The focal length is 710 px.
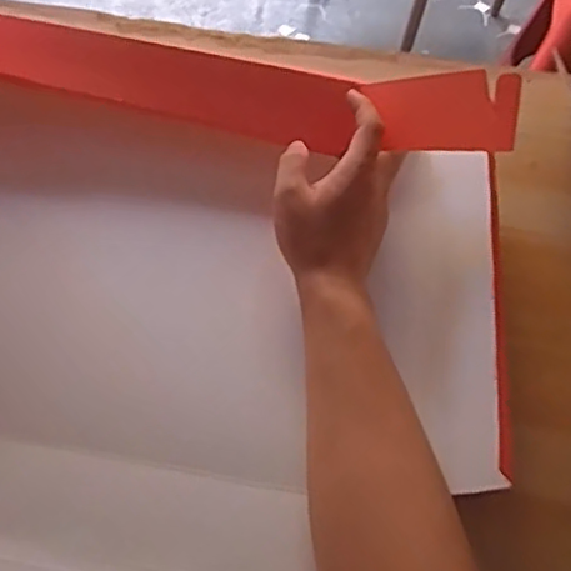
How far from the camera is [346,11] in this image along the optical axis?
2062mm

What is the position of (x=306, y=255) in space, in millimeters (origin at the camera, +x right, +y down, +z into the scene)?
(15, -25, 534)

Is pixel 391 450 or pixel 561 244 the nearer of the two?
pixel 391 450

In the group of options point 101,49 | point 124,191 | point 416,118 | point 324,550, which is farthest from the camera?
point 124,191

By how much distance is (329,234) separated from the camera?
1.745 ft

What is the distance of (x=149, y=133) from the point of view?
61.3 centimetres

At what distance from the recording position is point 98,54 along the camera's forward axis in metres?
0.586

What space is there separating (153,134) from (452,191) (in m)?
0.260

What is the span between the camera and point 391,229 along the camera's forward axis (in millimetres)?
623

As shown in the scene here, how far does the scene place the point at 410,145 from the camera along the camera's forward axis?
0.541 m

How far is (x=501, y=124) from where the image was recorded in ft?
1.549

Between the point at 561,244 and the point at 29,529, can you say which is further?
the point at 561,244

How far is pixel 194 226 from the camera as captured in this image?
593mm

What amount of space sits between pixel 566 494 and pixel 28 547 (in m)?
0.344

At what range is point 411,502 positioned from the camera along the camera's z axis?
43.8cm

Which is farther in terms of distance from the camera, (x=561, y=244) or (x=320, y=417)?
(x=561, y=244)

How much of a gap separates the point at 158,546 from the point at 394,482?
0.500ft

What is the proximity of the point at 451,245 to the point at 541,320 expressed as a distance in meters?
0.091

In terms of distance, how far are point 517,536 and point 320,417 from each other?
0.140 m

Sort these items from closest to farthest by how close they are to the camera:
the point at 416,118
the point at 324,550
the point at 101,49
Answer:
1. the point at 324,550
2. the point at 416,118
3. the point at 101,49

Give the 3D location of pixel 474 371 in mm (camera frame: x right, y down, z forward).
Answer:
(132, 57, 539)

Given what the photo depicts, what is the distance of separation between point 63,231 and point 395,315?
0.930ft

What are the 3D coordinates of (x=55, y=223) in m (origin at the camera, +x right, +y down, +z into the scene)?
(-0.196, -0.054, 0.594)
